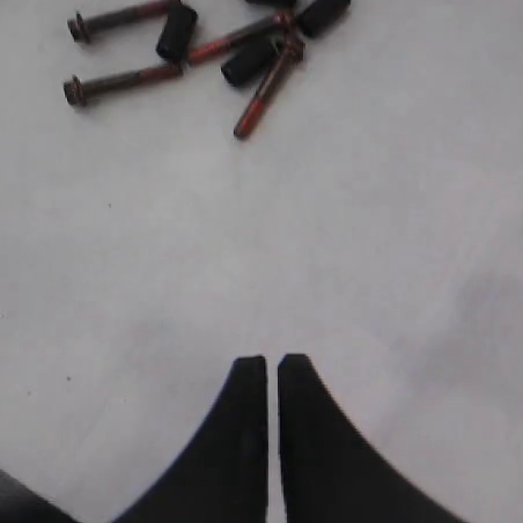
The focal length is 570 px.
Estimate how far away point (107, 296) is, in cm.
34.6
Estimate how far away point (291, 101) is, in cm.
36.9
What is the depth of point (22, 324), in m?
0.345
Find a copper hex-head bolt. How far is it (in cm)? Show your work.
Position in the image: (294, 48)
Edges: (242, 139), (299, 38)
Size in pixels = sqrt((299 - 242)^2 + (139 - 38)^2) = 116 px
Real size: about 7.5 cm
Depth = focal length * real size / size in pixels = 570 * 7.5 / 116 = 36.9 cm
